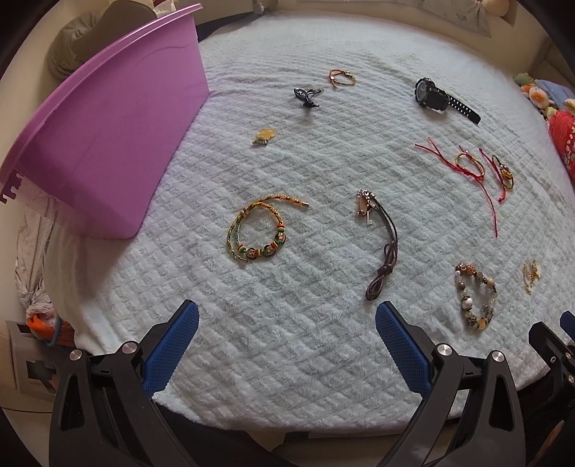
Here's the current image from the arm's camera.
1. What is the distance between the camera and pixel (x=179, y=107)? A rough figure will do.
Around 24 centimeters.
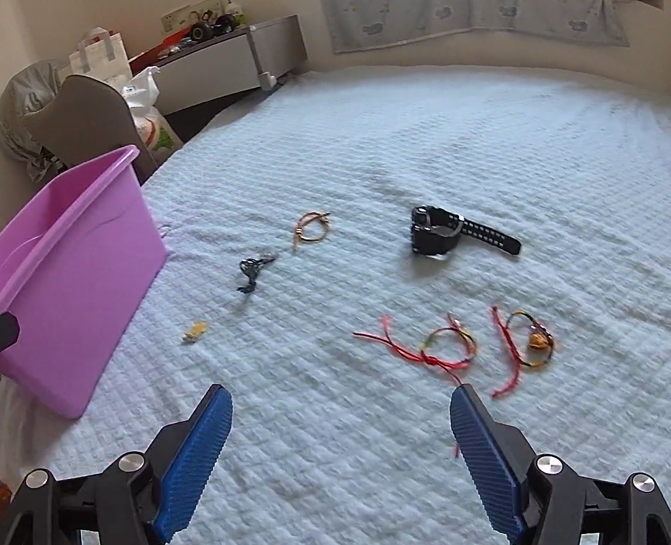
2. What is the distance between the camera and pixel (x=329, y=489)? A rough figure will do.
Around 24 centimeters.
